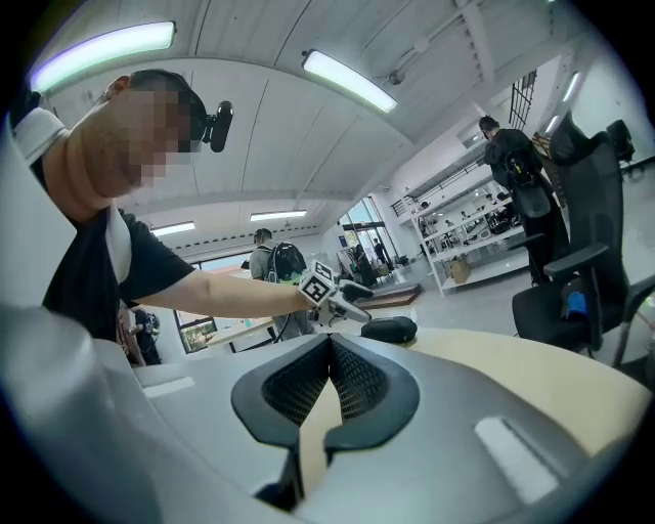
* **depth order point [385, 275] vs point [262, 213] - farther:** point [385, 275]
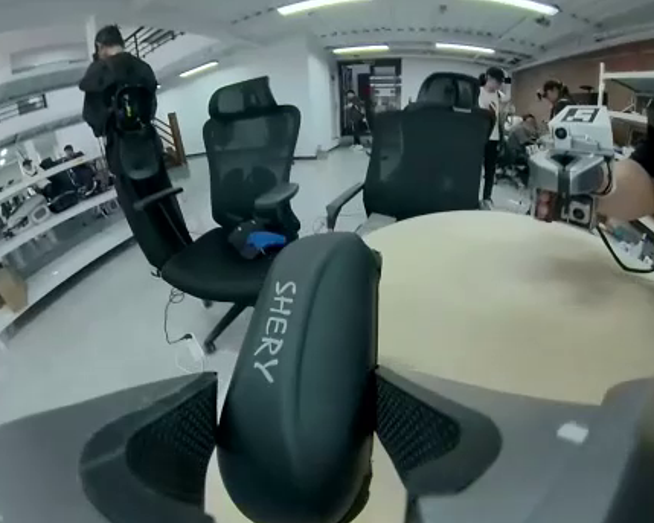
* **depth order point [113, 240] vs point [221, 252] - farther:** point [113, 240]
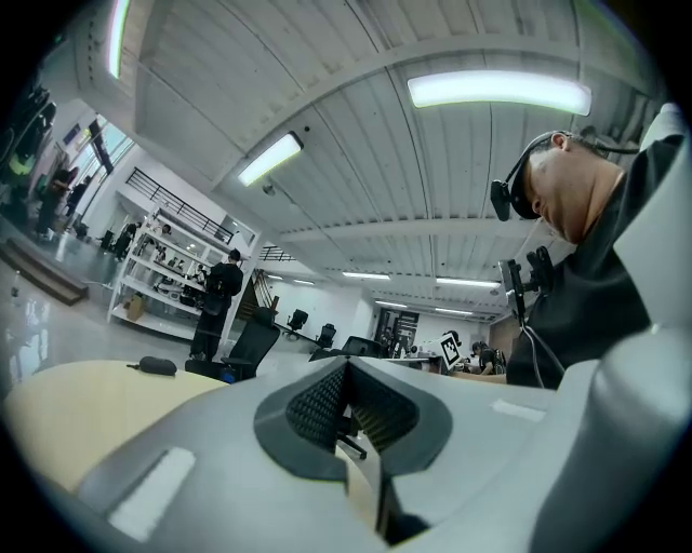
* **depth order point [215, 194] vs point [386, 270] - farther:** point [386, 270]
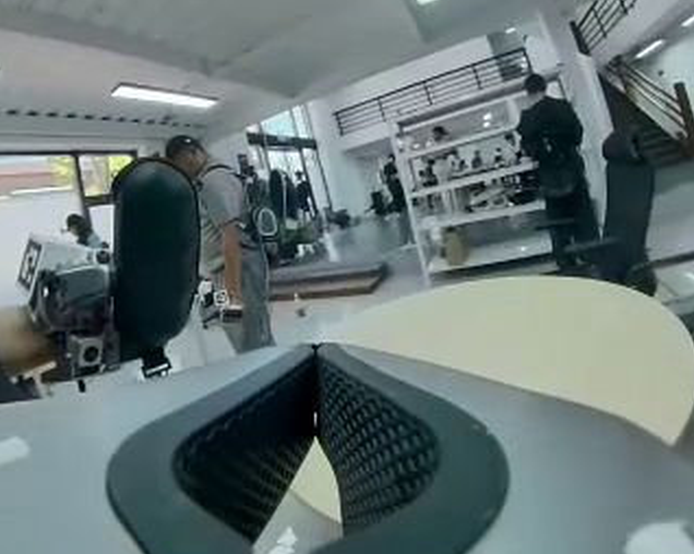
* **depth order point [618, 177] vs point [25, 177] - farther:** point [25, 177]
